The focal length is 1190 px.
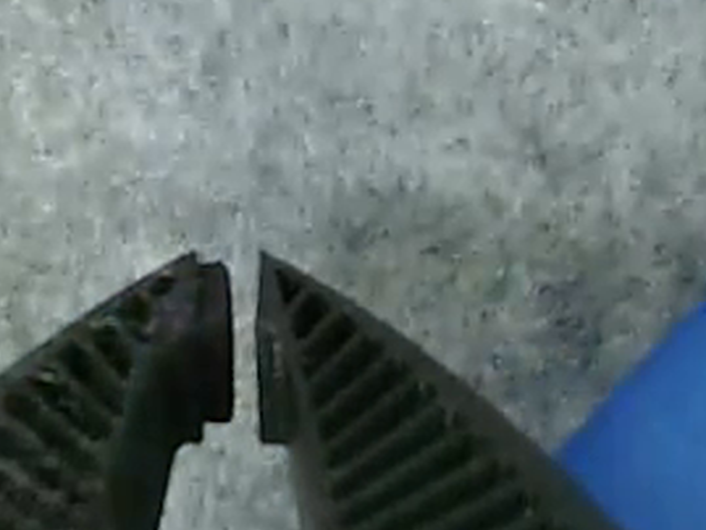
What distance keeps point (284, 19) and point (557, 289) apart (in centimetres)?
4.7

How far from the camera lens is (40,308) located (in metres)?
0.15

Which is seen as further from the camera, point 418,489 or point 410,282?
point 410,282

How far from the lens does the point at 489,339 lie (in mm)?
147

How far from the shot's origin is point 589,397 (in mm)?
148

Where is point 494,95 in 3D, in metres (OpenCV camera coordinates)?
(0.018, -0.021, 0.148)

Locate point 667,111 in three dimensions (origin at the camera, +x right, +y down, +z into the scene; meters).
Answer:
(0.038, -0.019, 0.149)

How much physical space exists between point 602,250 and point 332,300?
0.132 feet

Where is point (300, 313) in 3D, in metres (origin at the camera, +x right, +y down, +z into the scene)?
(-0.006, 0.005, 0.125)

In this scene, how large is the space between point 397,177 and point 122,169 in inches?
1.35

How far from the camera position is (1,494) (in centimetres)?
9.7

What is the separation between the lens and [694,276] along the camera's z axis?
0.486 ft

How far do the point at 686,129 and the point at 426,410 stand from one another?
0.198 ft

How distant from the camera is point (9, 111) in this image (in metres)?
0.15

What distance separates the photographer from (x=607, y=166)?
0.15 meters

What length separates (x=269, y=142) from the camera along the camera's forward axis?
14.7 centimetres

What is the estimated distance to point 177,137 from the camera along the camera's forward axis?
14.7cm

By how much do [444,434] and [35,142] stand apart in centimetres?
6.9

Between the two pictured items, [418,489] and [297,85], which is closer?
[418,489]
